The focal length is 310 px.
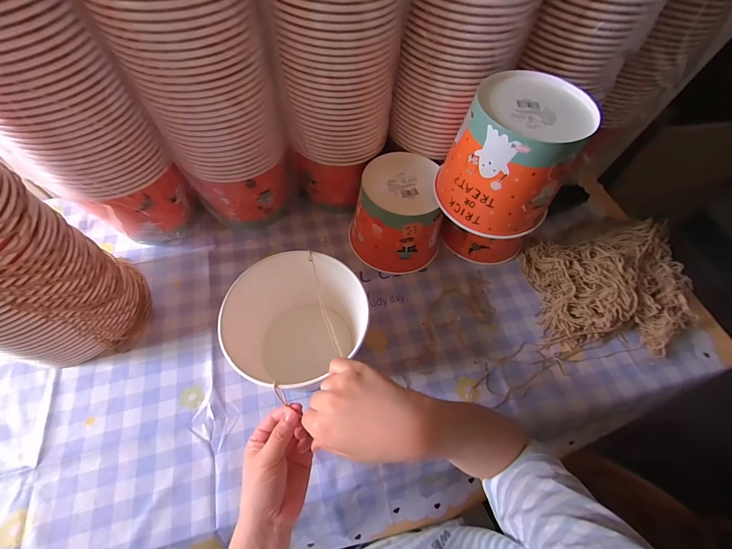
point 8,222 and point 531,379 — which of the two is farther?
point 531,379

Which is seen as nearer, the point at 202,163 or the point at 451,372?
the point at 202,163

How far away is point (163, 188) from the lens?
1.531 feet

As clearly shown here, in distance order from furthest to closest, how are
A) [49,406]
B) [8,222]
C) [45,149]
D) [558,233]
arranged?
[558,233] → [49,406] → [45,149] → [8,222]

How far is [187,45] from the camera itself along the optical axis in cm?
29.4

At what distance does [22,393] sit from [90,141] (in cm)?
35.2

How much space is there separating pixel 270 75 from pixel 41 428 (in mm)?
533

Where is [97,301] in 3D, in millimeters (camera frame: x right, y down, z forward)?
(-352, 36, 405)

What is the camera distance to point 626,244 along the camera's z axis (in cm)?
53.4

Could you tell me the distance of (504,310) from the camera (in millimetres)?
525

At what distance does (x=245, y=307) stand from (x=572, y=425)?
51.0cm

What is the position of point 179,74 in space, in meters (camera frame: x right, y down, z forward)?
(-0.186, -0.199, 0.307)

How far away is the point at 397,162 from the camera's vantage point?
485 millimetres

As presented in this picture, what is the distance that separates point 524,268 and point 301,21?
495 millimetres

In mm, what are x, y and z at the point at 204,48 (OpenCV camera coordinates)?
(-159, -223, 304)

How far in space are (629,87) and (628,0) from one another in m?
0.211

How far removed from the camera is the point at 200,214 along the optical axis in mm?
544

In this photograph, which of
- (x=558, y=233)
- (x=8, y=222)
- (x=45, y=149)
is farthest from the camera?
(x=558, y=233)

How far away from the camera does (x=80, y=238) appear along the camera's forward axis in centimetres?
39.7

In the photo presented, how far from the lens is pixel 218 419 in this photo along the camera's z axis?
0.411m

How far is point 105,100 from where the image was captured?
343mm

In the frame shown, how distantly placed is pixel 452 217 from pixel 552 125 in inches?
5.86

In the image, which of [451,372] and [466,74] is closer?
[466,74]
